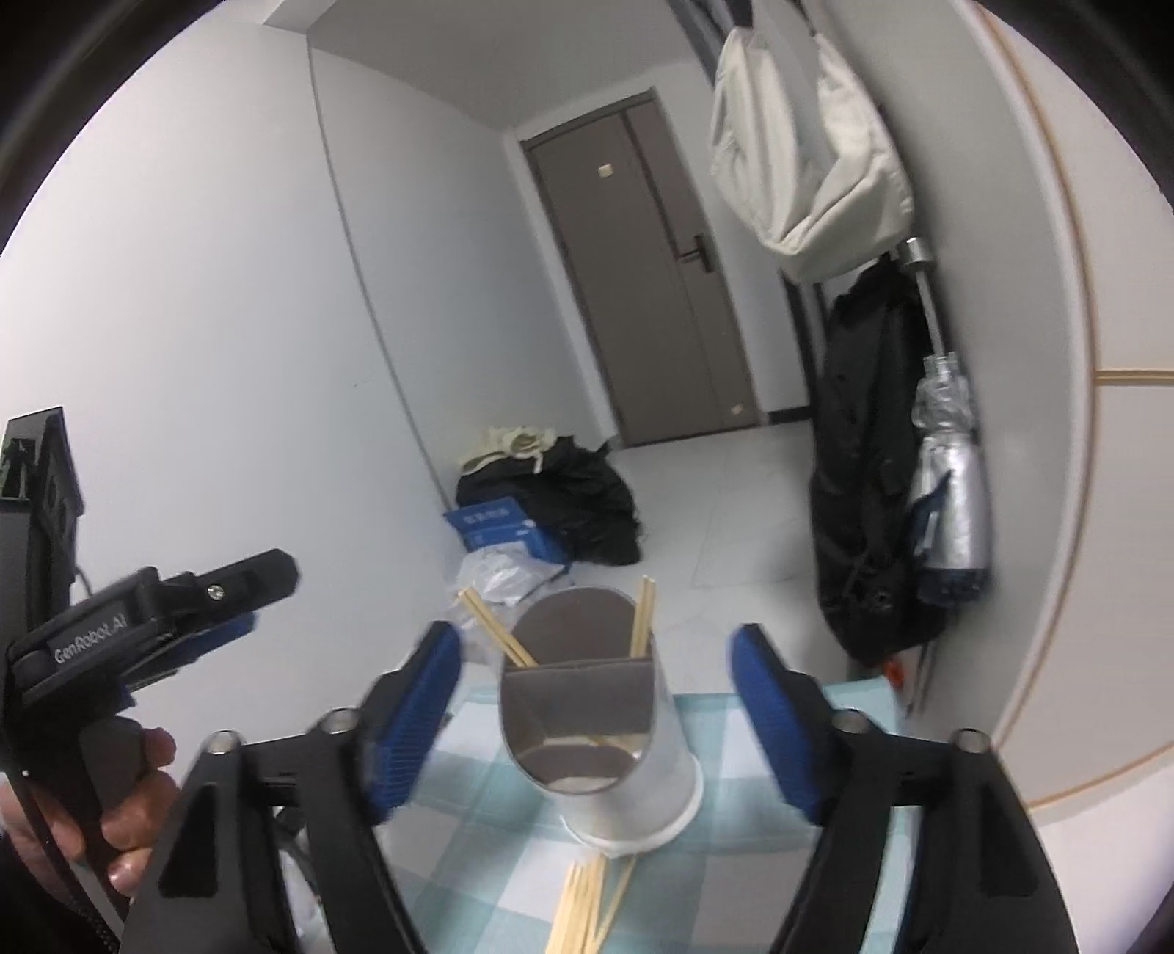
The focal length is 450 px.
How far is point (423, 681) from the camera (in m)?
0.090
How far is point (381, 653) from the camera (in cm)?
113.0
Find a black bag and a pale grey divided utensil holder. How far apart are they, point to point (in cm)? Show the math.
Black bag: pixel (577, 498), depth ≈ 140.9 cm
Pale grey divided utensil holder: pixel (588, 720), depth ≈ 28.3 cm
Difference across the image ≈ 18.3 cm
Depth difference = 140.9 − 28.3 = 112.6 cm
Straight-line distance = √(difference across the image² + depth difference²) = √(18.3² + 112.6²) = 114.1 cm
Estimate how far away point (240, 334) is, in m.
0.801
